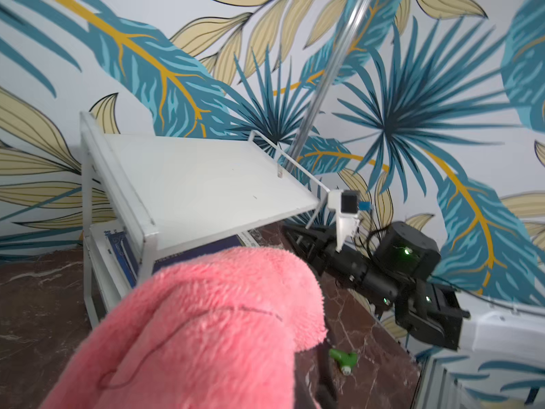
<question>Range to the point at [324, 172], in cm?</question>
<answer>Approximately 87.3 centimeters</answer>
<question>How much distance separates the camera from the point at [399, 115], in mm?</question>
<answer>Approximately 685 millimeters</answer>
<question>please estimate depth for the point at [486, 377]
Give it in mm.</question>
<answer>Approximately 651 millimeters</answer>
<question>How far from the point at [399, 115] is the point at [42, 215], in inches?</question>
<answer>Approximately 36.0 inches</answer>
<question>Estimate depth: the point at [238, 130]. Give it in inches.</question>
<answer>Approximately 27.1 inches</answer>
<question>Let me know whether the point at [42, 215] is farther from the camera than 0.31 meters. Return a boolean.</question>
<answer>True</answer>
